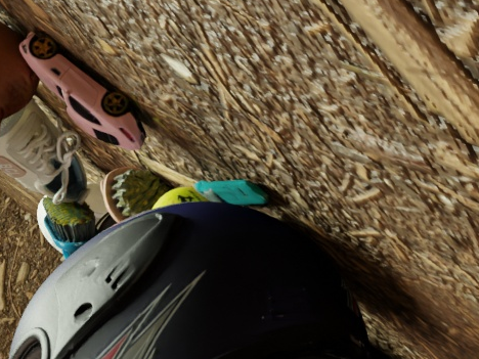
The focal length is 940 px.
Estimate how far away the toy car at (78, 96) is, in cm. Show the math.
Edge pixels: (19, 47), (143, 143)
Actual size ≈ 12.2 cm
Apparent size = √((143 − 19)² + (143 − 47)²) = 157 px
Distance from the camera = focal length × actual size / apparent size = 940 × 12.2 / 157 = 73.0 cm
